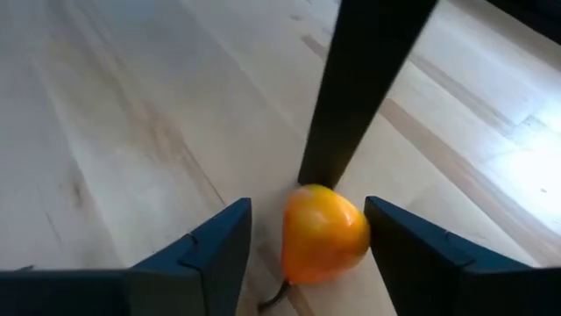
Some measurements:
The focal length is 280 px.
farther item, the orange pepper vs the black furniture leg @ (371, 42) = the orange pepper
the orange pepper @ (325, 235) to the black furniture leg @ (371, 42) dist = 0.058 metres
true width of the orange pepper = 0.029 metres
